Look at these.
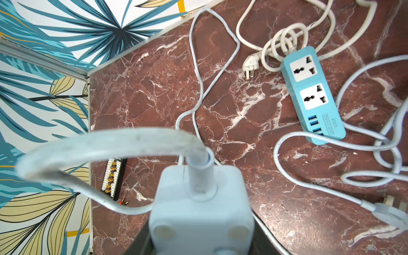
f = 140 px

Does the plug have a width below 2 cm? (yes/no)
no
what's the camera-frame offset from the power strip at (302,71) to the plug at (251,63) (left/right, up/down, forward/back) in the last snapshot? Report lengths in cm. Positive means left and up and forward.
(6.9, 3.7, 5.9)
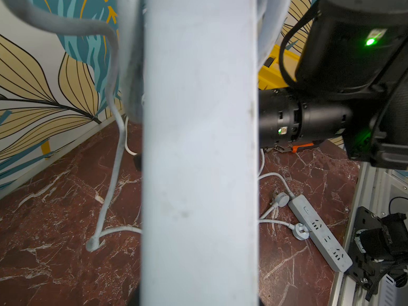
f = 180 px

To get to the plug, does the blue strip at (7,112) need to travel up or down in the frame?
down
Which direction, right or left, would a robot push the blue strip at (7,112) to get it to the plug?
right
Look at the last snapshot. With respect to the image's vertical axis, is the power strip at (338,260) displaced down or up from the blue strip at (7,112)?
down
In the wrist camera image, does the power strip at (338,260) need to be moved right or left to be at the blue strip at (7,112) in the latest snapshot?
left
